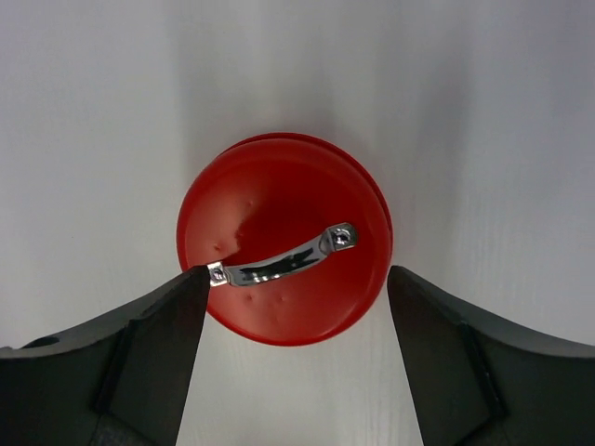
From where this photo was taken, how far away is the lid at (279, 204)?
6.4 inches
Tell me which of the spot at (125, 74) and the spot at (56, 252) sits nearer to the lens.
the spot at (125, 74)
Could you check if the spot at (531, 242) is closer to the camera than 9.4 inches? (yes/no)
yes
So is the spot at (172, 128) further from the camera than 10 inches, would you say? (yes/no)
no
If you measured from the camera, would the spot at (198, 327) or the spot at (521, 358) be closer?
the spot at (521, 358)
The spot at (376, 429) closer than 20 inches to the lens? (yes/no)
yes
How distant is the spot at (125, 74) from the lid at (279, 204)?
4.1 inches
